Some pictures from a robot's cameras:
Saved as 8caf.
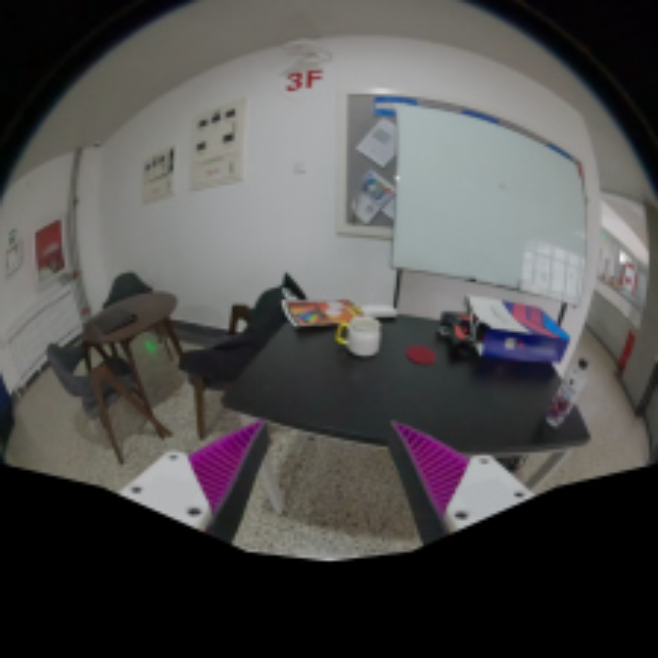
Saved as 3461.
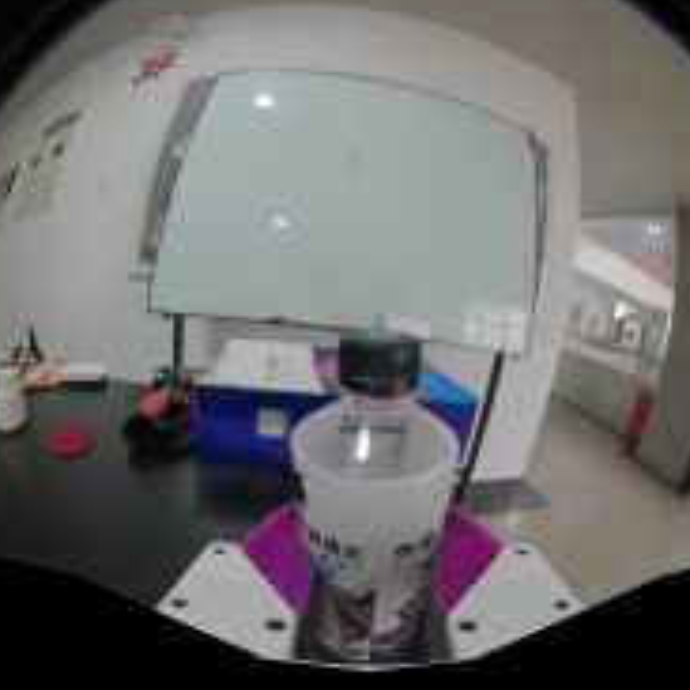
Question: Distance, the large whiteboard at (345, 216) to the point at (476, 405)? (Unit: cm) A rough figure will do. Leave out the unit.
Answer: 66

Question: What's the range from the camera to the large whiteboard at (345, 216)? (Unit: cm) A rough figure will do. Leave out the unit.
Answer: 90

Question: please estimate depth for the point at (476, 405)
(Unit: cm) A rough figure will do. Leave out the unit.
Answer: 47

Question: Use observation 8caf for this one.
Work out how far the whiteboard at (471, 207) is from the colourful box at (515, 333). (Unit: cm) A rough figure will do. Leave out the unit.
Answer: 67

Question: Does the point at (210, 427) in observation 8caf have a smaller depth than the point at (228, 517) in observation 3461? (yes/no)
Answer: no

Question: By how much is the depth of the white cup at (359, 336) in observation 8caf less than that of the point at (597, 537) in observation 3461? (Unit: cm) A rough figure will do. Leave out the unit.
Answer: 51

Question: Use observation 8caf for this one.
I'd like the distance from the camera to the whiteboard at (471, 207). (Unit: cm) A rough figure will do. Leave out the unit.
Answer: 98

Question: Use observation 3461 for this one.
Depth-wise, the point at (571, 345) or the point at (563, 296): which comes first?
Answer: point at (563, 296)

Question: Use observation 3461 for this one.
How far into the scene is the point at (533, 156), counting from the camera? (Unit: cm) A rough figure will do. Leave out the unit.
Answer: 95

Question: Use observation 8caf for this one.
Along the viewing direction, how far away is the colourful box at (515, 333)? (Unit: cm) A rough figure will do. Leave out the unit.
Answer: 67

